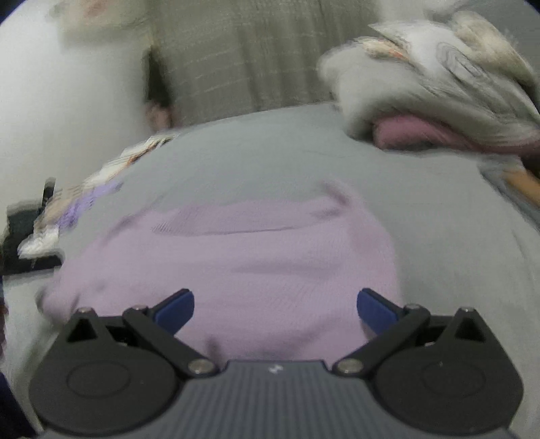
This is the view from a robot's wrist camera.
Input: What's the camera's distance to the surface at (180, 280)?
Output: 228 mm
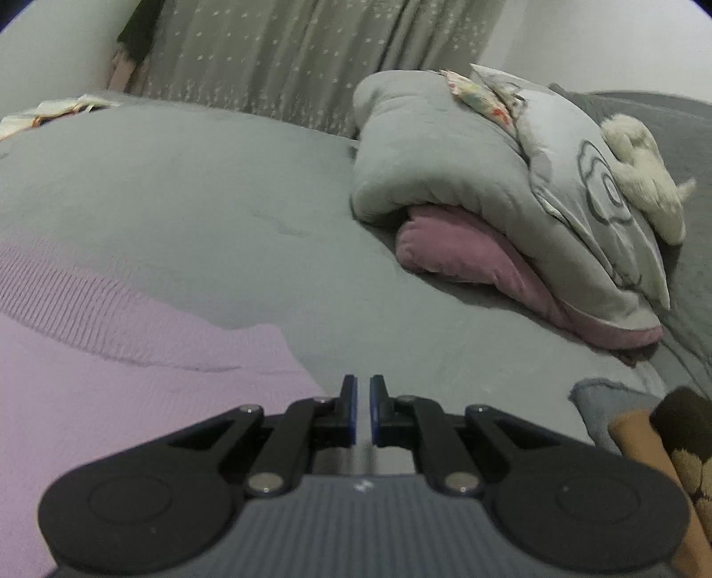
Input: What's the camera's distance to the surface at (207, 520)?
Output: 42 mm
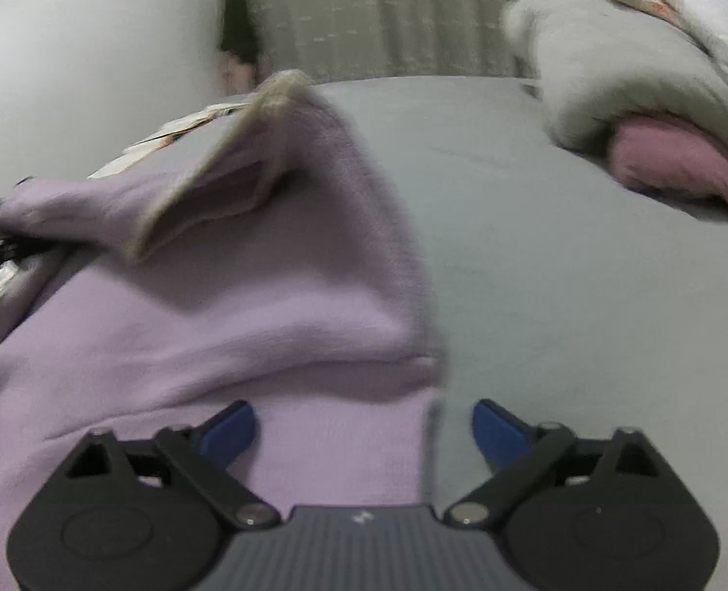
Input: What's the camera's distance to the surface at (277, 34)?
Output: 1962 mm
